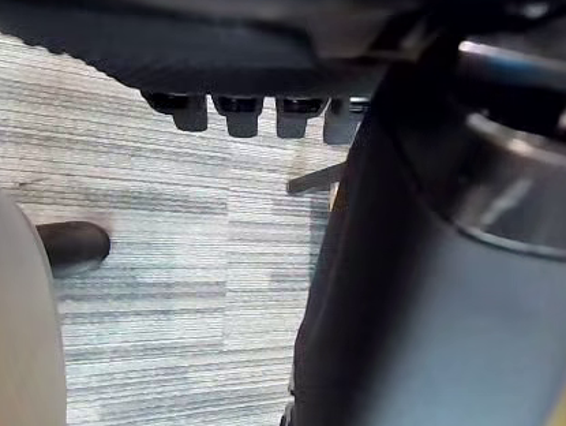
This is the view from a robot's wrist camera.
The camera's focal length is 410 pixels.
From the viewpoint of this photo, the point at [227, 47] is 5.2 centimeters away.
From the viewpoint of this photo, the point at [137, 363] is 55.2 centimeters away.
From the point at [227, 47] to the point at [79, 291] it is 54.7 centimeters.
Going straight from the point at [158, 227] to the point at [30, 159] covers 17.6 centimeters.
